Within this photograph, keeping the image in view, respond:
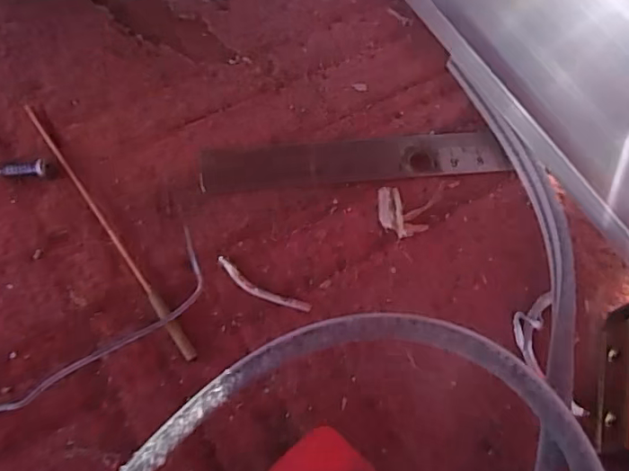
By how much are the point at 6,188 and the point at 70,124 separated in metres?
0.03

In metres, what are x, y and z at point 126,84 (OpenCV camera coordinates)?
(-0.070, -0.056, 0.200)

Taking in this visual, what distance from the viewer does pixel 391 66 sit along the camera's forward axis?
0.21 m

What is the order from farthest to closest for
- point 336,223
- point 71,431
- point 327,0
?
1. point 327,0
2. point 336,223
3. point 71,431

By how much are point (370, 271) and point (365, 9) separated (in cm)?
11.7

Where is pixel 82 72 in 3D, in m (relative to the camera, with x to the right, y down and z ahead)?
(-0.086, -0.060, 0.201)

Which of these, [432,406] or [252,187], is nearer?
[432,406]

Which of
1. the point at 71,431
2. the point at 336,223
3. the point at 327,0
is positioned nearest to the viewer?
the point at 71,431

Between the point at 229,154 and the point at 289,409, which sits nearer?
the point at 289,409

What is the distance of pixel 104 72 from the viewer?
0.661 ft

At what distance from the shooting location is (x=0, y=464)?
0.15m

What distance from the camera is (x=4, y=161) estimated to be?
0.18 m

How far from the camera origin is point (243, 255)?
0.18m

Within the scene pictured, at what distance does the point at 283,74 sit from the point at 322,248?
2.91 inches

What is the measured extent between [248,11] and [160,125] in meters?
0.06

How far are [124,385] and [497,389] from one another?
11.0 cm

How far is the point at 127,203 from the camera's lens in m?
0.18

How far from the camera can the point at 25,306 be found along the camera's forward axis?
0.536 ft

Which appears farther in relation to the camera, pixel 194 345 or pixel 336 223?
pixel 336 223

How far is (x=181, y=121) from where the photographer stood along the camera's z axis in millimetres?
195

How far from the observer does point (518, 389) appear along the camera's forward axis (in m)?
0.13

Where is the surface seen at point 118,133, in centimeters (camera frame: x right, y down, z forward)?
(-7.0, -3.6, 19.2)

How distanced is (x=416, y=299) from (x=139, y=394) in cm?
8.9
